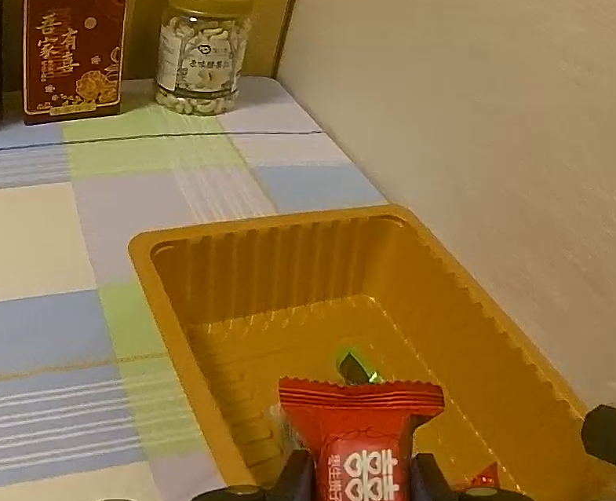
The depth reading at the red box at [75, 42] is 52.7 centimetres.
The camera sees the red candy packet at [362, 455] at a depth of 13.6 centimetres.
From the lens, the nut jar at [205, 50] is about 58.7 centimetres away.
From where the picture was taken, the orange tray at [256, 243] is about 38.5 centimetres away.
